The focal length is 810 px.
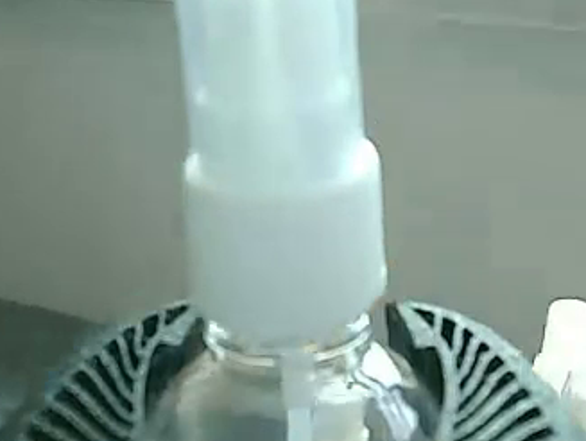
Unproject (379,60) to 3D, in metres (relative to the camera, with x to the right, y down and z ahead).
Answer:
(0.052, -0.097, 0.479)

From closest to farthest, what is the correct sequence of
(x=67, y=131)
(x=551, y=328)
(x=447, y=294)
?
(x=551, y=328) → (x=447, y=294) → (x=67, y=131)

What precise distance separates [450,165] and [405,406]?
1.253 feet

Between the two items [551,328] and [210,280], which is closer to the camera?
[210,280]

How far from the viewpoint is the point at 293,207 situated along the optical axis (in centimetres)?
9.8

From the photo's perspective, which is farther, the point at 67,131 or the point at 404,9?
the point at 67,131

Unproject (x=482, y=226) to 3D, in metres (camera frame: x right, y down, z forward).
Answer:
(0.114, 0.004, 0.479)

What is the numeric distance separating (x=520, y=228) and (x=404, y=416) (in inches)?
14.99

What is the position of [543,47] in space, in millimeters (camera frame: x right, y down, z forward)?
(139, -95, 434)

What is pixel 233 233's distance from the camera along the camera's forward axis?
10.1cm

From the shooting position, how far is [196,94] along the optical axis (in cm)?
9.8

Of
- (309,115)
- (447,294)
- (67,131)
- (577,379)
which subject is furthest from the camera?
(67,131)

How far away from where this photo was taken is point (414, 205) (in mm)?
495

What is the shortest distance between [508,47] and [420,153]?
0.08m

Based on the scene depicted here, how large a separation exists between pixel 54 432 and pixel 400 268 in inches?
16.82

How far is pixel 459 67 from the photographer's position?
459mm

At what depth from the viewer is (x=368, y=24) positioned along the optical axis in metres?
0.47

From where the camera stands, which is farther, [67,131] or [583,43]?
[67,131]

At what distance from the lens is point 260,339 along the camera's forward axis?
4.16 inches

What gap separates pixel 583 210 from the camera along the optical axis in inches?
17.71

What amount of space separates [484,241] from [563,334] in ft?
0.71

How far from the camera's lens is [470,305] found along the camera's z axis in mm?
495
